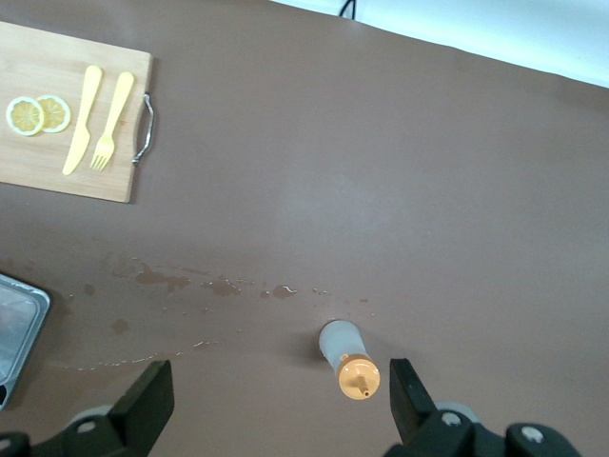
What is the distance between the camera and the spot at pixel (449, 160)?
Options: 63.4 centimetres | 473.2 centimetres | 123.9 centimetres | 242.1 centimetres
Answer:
63.4 centimetres
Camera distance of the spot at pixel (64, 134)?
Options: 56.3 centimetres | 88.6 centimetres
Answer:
56.3 centimetres
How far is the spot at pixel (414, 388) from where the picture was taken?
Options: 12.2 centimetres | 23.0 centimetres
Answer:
12.2 centimetres
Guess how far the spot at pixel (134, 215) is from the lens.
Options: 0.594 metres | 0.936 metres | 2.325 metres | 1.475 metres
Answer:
0.594 metres
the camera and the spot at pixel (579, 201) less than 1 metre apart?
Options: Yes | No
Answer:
Yes
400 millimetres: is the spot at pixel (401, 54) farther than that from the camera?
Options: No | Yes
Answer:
Yes
